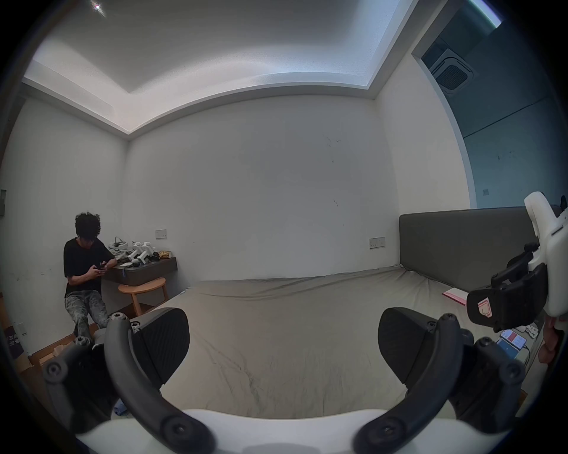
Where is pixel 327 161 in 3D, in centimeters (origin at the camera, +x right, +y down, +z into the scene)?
(39.4, -61.1, 144.0)

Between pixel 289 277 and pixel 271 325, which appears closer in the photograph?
pixel 271 325

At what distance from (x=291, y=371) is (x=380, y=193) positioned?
5.161 ft

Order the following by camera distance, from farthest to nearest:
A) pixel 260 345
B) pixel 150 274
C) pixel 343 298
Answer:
1. pixel 150 274
2. pixel 343 298
3. pixel 260 345

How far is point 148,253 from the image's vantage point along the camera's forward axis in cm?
119.3

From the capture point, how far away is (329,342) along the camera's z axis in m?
0.580

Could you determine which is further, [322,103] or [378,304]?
[322,103]

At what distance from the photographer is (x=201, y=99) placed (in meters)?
1.303

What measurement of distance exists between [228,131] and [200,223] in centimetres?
95.6

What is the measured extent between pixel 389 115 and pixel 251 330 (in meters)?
2.146

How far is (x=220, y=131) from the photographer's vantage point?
1.460 meters

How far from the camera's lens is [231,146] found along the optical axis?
1461 millimetres

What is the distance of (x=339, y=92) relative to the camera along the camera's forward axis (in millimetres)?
1371

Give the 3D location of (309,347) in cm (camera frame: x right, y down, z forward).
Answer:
(10.2, 48.5, 56.3)

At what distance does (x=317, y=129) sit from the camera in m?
1.435

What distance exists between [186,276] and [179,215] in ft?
2.054

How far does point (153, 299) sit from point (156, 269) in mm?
286

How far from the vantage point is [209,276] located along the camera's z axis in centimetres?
149.2

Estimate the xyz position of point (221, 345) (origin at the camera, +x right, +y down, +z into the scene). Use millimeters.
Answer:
(-275, 512, 584)

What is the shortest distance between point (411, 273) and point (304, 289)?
93.7 centimetres

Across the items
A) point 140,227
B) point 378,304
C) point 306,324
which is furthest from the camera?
point 140,227

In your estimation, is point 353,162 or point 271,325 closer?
point 271,325

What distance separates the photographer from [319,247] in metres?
1.455
